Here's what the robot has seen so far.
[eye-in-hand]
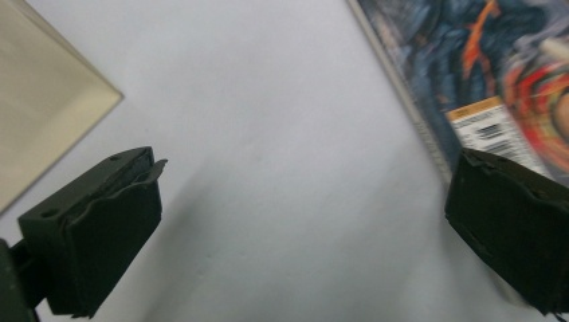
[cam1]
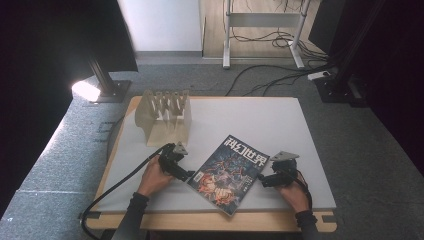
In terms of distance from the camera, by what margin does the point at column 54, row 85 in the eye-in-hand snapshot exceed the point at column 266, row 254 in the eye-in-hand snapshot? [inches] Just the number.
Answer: 1.0
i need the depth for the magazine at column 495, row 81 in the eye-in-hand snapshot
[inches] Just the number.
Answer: 4.5
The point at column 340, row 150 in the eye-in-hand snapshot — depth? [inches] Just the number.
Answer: 4.4
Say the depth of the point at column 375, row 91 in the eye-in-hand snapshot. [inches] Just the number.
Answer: 4.6
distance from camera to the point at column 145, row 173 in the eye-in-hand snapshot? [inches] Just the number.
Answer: 3.1
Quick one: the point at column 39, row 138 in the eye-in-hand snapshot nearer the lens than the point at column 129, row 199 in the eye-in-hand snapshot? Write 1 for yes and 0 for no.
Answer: 0
